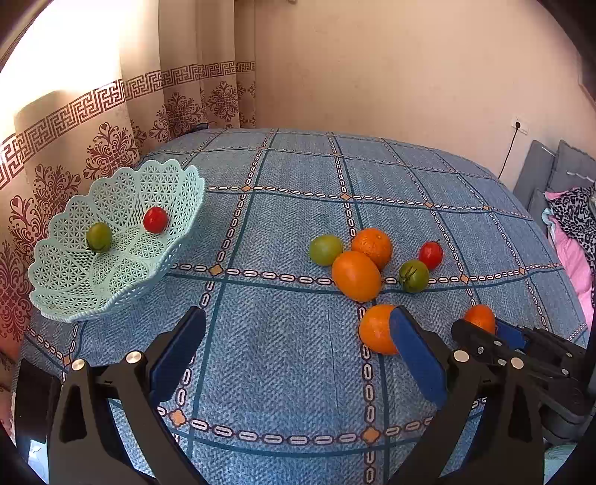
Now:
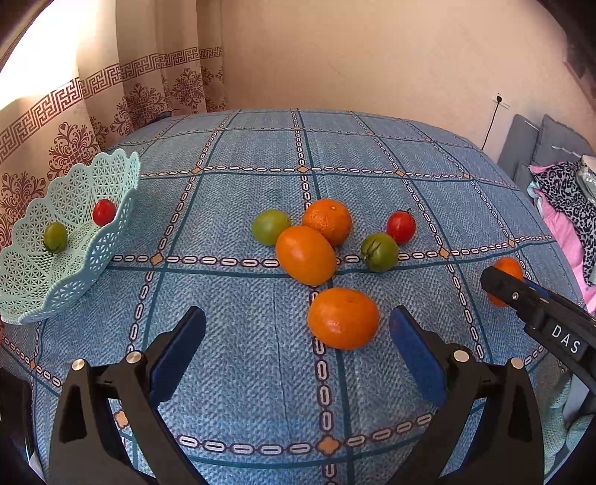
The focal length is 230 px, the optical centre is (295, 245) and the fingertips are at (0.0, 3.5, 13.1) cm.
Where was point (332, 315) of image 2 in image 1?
[379, 327]
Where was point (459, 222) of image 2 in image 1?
[478, 251]
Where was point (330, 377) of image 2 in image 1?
[374, 378]
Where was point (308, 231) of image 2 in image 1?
[360, 256]
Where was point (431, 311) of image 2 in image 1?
[453, 327]
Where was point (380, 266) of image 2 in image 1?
[415, 289]
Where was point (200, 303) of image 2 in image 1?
[263, 313]
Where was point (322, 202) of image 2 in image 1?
[368, 230]
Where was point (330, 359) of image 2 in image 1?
[374, 363]
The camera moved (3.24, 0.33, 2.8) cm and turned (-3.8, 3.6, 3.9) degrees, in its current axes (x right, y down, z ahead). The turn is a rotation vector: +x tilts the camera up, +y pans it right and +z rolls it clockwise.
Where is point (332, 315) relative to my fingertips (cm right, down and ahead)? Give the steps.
Same point in image 1: (379, 327)
Lens distortion: too large to triangulate
Depth ~ 11.8 cm
Right of the camera ~ 2.0 cm
Down from the camera ~ 3.8 cm
From the fingertips = (right, down, depth) - fingertips = (2.0, 3.8, 11.8) - (0.0, 3.5, 13.1) = (2.0, 0.3, -1.3) cm
Would closing now pinch that exact spot? yes
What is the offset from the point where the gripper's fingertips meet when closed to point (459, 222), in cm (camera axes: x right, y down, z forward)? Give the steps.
Same point in image 1: (478, 251)
Lens distortion: too large to triangulate
Depth ~ 21.4 cm
Right of the camera ~ 18.8 cm
Down from the camera ~ -2.6 cm
From the fingertips = (right, down, depth) - fingertips = (18.8, -2.6, 21.4) - (0.0, 3.5, 13.1) = (18.8, -6.1, 8.3) cm
Would closing now pinch that exact spot? no
